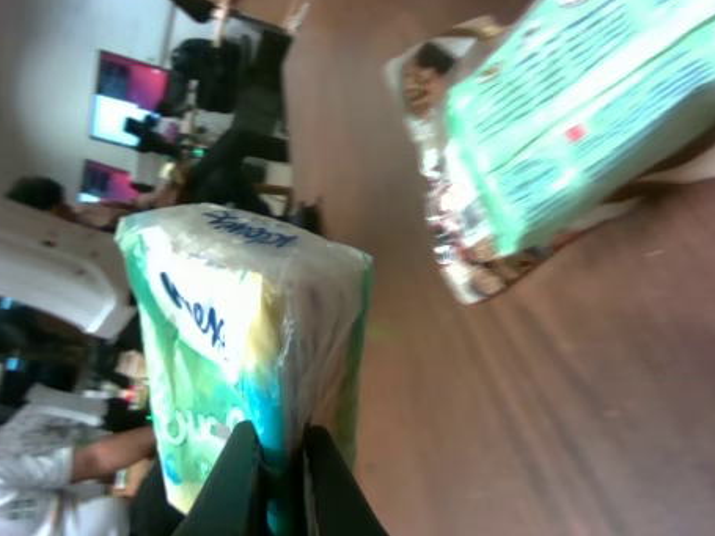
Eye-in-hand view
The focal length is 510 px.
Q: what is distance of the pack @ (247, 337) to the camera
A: It's roughly 0.084 m from the lens.
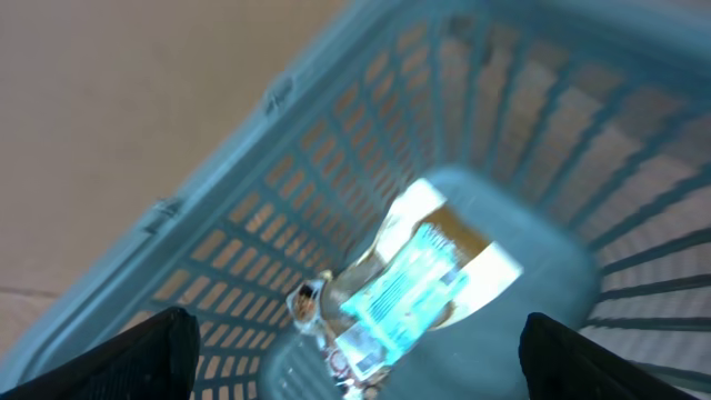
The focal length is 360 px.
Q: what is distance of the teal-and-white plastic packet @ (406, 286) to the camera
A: It's roughly 0.380 m from the lens.
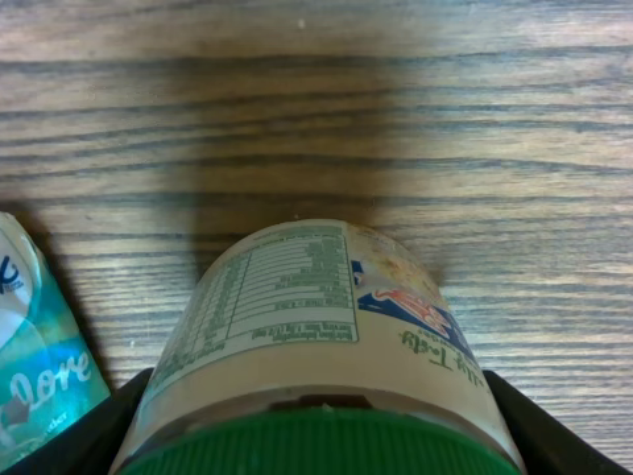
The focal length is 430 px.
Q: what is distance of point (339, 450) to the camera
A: It's roughly 0.053 m from the lens.
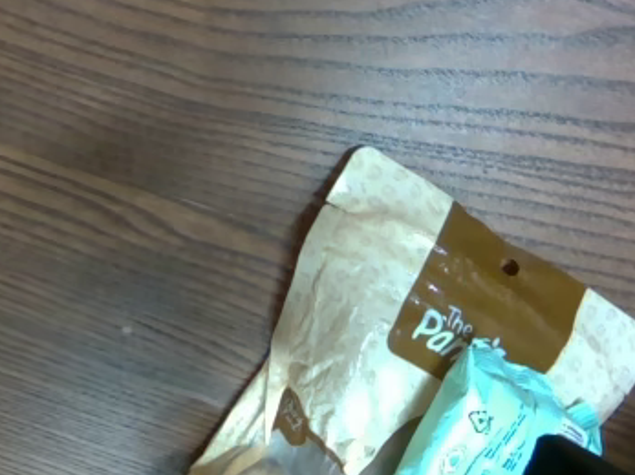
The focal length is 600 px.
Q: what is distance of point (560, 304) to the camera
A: It's roughly 0.254 m from the lens.
